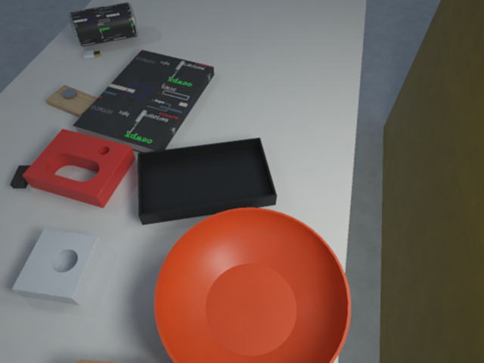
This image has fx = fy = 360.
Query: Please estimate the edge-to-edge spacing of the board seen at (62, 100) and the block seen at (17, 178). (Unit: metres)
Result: 0.12
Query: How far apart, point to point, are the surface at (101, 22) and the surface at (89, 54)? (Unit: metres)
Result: 0.07
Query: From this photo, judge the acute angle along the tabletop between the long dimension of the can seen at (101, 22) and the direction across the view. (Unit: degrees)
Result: 20
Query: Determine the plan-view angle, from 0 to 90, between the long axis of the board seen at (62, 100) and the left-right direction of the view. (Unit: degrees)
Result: 27
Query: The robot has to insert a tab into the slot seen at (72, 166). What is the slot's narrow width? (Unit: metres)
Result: 0.04
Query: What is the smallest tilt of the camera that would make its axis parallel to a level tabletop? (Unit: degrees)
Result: 53
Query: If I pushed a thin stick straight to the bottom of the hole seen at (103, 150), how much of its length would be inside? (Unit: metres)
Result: 0.01
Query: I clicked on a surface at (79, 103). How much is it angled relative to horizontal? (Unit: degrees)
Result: 0
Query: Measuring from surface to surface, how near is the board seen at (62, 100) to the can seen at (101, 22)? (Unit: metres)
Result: 0.11
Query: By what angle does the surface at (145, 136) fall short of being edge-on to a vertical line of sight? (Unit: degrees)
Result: 90
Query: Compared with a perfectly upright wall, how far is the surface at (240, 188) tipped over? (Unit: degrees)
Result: 90
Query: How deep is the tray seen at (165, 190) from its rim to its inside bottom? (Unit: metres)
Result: 0.02
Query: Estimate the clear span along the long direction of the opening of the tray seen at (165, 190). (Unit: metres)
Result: 0.18
